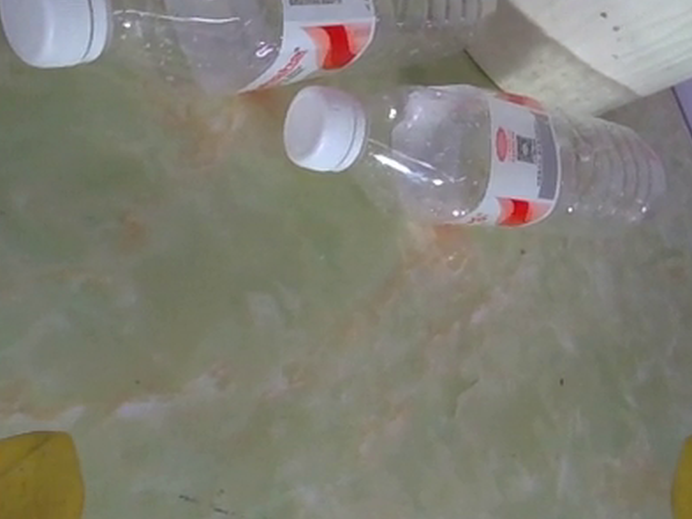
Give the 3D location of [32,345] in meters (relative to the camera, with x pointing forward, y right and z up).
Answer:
(0.203, -0.090, -0.024)

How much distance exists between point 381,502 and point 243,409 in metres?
0.068

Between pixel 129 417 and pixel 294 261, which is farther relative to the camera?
pixel 294 261

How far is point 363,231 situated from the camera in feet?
0.994

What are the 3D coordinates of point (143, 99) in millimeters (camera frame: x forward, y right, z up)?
(250, -74, 58)

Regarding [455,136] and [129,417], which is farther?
[455,136]

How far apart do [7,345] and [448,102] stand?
0.183 meters

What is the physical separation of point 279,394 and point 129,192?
88mm

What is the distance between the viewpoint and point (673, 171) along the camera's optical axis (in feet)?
1.843

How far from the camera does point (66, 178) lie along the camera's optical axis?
0.223 metres

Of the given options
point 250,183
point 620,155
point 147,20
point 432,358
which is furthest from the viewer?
point 620,155

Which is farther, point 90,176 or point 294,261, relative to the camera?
point 294,261

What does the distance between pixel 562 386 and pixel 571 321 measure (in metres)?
0.043

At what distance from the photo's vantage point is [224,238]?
256mm

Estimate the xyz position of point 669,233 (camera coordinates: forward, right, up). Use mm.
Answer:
(521, 248, 20)

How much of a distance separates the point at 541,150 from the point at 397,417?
0.131 meters

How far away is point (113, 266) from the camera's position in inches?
8.86

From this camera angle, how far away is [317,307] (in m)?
0.275

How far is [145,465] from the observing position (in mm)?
214

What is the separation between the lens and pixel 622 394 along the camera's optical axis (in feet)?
1.320

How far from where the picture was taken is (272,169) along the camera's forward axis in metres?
0.280

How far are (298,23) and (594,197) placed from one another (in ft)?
0.587

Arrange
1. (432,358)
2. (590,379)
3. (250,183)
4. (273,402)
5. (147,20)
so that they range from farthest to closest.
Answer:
(590,379) → (432,358) → (250,183) → (273,402) → (147,20)
